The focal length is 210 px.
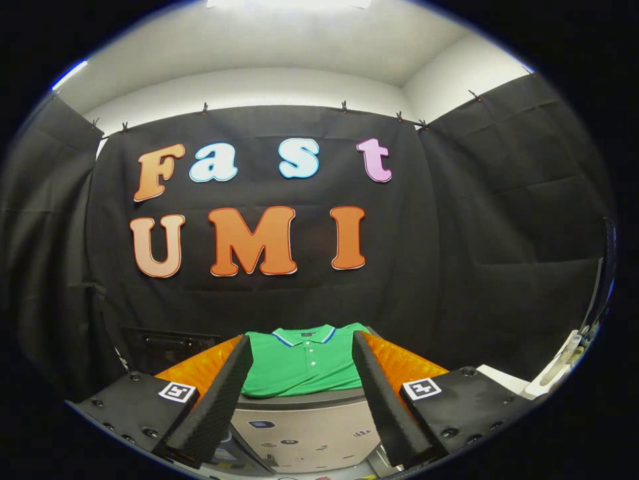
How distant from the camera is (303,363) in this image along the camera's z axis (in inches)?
15.60

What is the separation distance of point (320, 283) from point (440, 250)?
71.8 cm

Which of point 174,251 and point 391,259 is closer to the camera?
point 174,251

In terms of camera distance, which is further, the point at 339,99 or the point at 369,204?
the point at 339,99

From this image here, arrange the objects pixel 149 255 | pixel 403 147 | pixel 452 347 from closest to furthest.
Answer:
1. pixel 149 255
2. pixel 452 347
3. pixel 403 147

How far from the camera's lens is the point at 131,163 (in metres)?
0.724

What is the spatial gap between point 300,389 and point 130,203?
1122 mm

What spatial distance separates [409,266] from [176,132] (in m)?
1.468

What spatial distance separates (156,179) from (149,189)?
0.212ft

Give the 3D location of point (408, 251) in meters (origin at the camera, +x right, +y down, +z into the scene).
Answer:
(0.450, 0.061, 1.018)

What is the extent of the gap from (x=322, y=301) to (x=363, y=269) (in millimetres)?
248

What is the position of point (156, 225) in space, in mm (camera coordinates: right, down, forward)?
(-727, -79, 758)

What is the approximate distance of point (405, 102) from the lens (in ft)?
4.232

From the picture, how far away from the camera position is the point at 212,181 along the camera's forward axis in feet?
2.759

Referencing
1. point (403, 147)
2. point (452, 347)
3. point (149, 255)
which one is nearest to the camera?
point (149, 255)

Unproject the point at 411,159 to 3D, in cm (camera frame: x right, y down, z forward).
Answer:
(54.8, -54.2, 110.1)

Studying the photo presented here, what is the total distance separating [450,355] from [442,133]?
152.0cm

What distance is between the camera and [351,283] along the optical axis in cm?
93.7

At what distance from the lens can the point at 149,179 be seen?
757 mm

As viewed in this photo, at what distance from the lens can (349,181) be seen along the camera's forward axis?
982 mm

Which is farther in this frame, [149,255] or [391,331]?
[391,331]

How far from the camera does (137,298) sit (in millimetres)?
706

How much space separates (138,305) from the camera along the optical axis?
0.703 metres
